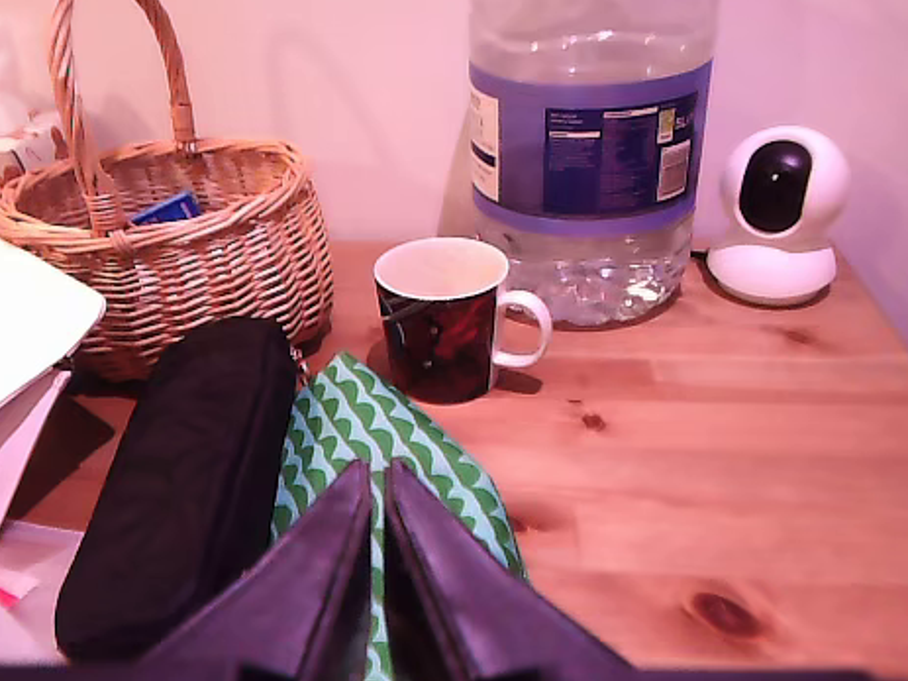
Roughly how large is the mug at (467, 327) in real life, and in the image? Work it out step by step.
Physical size: about 10.1 cm
Edge pixels: (451, 237), (479, 393)
Apparent size = sqrt((479 - 451)^2 + (393 - 237)^2) = 158 px
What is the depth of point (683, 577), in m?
0.413
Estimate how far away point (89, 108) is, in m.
0.752
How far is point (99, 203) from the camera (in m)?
0.502
